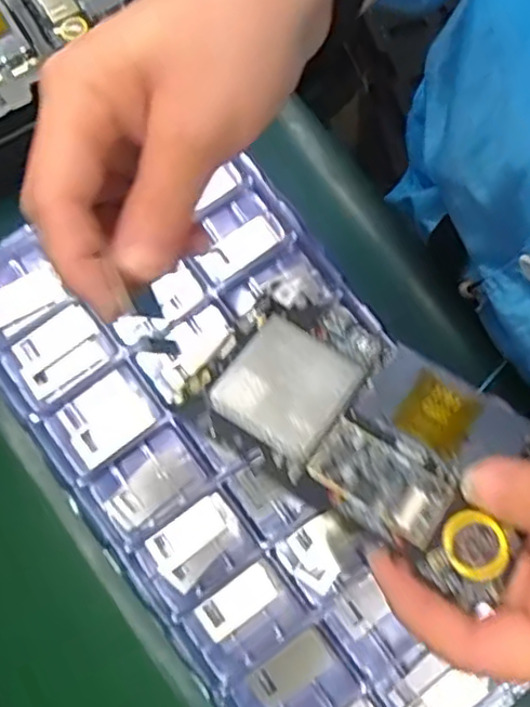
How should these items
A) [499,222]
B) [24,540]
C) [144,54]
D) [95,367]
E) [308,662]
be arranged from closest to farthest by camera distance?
[144,54] → [499,222] → [308,662] → [95,367] → [24,540]

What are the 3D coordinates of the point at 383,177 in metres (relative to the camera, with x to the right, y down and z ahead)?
(0.155, -0.228, 0.888)

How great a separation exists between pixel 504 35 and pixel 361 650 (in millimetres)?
320

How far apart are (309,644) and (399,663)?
52 mm

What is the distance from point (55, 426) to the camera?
1.393 ft

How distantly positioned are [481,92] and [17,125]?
39.3 cm

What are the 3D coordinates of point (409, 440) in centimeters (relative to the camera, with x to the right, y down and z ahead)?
(5.0, 3.0, 23.5)

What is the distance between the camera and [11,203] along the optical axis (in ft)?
2.018

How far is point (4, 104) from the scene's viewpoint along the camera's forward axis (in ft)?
1.752

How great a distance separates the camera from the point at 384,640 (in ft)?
1.287

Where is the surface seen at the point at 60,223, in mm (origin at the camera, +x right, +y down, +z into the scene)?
(-59, -38, 212)

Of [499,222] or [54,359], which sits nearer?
[499,222]

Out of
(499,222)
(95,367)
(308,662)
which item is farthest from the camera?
(95,367)

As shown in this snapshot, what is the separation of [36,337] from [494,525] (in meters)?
0.307

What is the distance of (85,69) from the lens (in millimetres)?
209

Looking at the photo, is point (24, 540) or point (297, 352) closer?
point (297, 352)

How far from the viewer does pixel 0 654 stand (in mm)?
657

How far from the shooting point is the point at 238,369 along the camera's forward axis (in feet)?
0.815

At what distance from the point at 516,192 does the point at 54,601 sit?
0.582 metres

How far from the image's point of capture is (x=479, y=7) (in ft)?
0.849

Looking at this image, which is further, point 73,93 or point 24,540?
point 24,540

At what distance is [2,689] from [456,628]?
0.572m

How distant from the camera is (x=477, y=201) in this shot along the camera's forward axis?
314 millimetres
